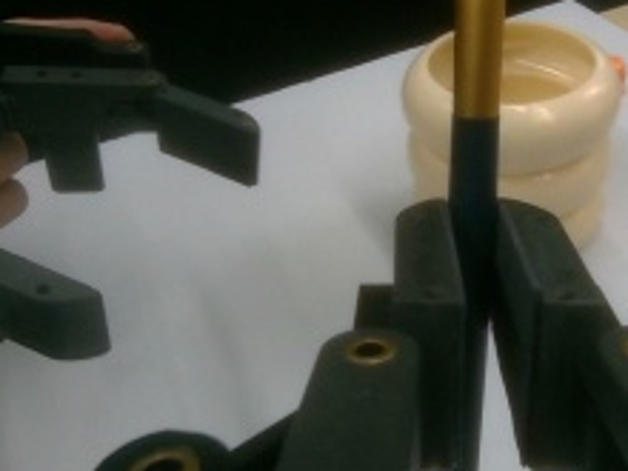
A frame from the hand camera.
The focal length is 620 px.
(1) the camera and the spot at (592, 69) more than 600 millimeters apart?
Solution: no
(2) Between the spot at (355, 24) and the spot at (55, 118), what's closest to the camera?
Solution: Pretty sure it's the spot at (55, 118).
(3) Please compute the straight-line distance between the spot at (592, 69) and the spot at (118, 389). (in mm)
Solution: About 266 millimeters, straight-line.
